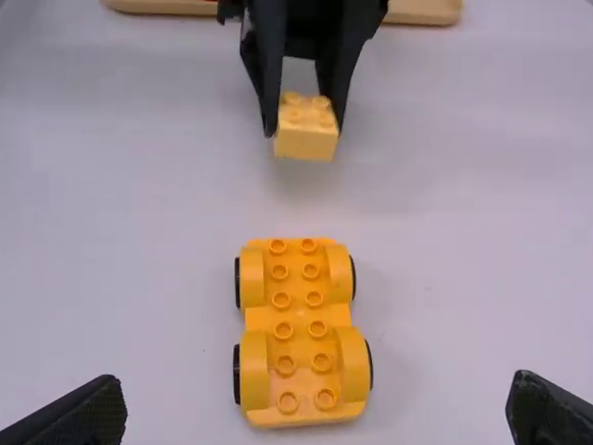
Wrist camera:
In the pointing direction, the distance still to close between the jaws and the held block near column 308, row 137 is 14 cm.
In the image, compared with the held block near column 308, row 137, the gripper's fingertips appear lower.
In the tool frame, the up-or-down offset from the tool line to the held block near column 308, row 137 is 3 cm up.
